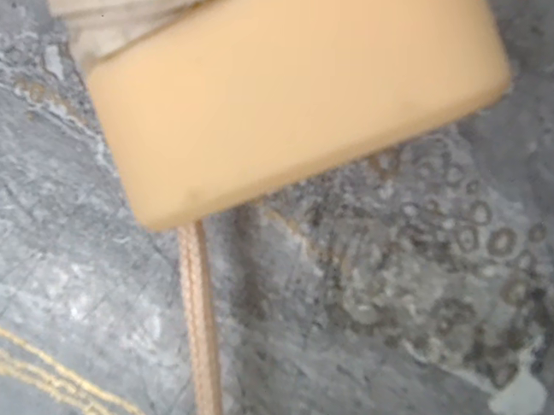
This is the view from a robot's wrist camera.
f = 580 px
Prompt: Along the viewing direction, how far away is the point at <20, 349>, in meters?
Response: 0.106 m

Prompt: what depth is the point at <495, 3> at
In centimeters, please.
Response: 9.1 cm

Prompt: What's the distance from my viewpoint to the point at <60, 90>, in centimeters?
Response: 10.2 cm

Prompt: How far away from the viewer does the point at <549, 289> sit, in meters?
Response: 0.093 m

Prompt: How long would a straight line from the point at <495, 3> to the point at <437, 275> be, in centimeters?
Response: 4.1 cm

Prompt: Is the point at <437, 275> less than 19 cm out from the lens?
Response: yep

